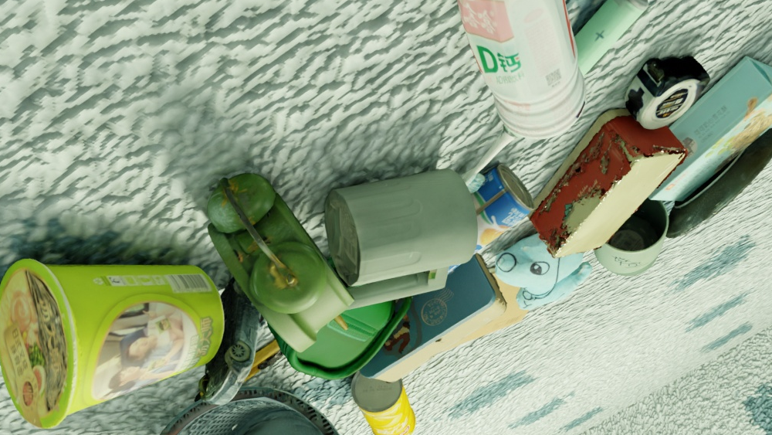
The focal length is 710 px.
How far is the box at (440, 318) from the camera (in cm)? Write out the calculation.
Edges: (358, 373), (495, 280)
Actual size ≈ 17.8 cm
Apparent size = √((495 - 358)² + (373 - 280)²) = 166 px
Depth = focal length × actual size / apparent size = 710 × 17.8 / 166 = 76.1 cm
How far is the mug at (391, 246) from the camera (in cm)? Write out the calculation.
Edges: (328, 251), (477, 223)
Actual size ≈ 12.7 cm
Apparent size = √((477 - 328)² + (251 - 223)²) = 152 px
Depth = focal length × actual size / apparent size = 710 × 12.7 / 152 = 59.3 cm
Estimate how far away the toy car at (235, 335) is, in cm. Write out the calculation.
Edges: (233, 279), (204, 401)
Actual size ≈ 10.2 cm
Apparent size = √((233 - 204)² + (401 - 279)²) = 125 px
Depth = focal length × actual size / apparent size = 710 × 10.2 / 125 = 57.9 cm
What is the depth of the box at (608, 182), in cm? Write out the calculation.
Edges: (669, 128), (551, 254)
Actual size ≈ 17.6 cm
Apparent size = √((669 - 551)² + (254 - 128)²) = 173 px
Depth = focal length × actual size / apparent size = 710 × 17.6 / 173 = 72.2 cm
